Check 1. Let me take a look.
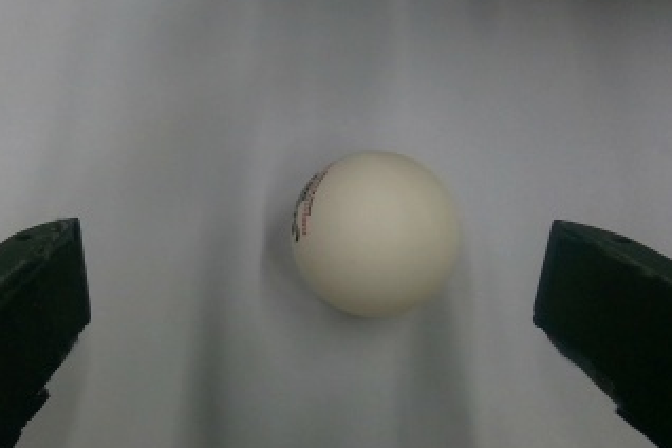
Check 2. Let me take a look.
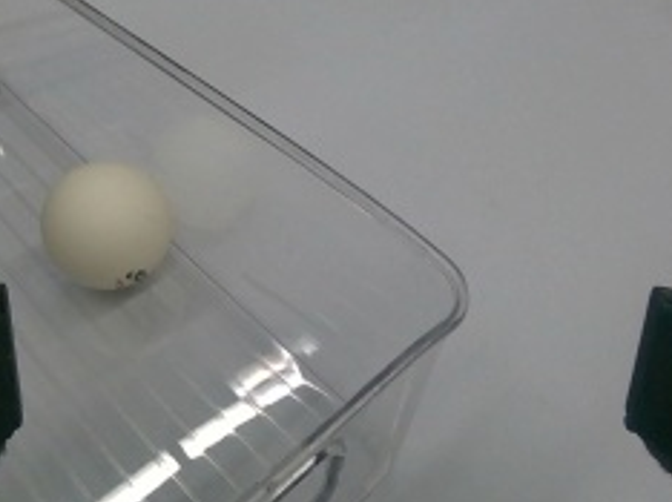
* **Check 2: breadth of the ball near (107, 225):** 0.042 metres
